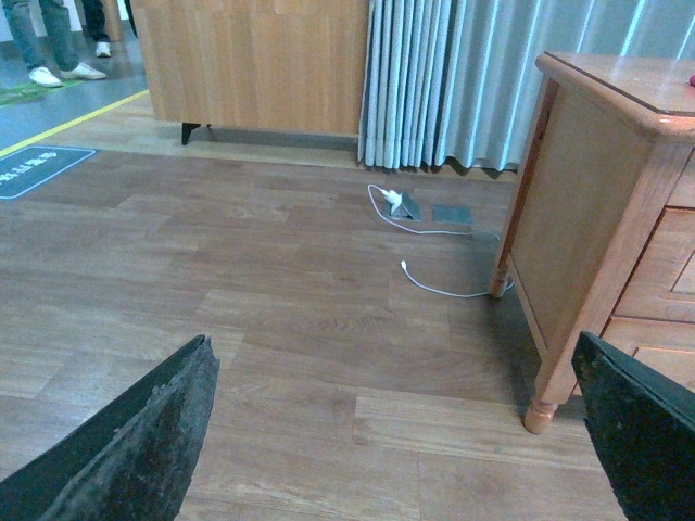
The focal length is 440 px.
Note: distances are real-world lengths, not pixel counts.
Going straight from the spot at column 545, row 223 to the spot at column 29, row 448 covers 36.0 inches.
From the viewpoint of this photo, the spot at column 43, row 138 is 73.2 inches away.
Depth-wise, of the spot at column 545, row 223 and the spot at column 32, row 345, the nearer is the spot at column 545, row 223.
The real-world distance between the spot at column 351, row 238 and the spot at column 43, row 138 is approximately 60.5 inches.
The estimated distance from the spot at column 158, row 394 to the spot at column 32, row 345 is 39.2 inches.
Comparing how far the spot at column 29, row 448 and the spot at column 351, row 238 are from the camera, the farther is the spot at column 351, row 238.
